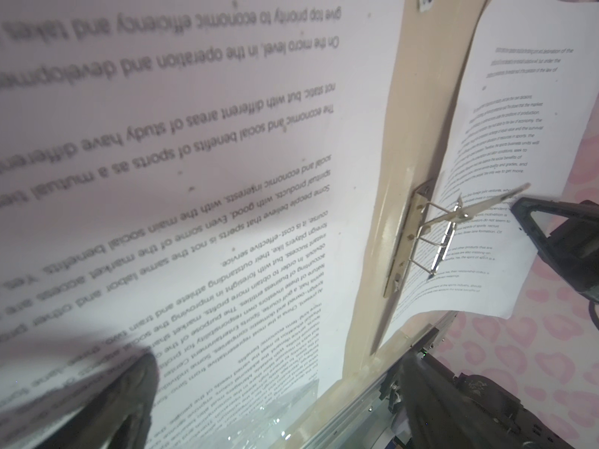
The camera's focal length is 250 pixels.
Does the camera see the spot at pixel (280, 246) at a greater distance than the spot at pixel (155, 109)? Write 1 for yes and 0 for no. 1
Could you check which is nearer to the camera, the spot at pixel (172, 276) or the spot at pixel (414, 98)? the spot at pixel (172, 276)
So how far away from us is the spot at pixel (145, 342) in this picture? 8.6 centimeters
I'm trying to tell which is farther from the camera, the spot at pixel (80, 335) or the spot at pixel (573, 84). the spot at pixel (573, 84)
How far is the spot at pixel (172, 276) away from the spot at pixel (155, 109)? 4.9 centimeters
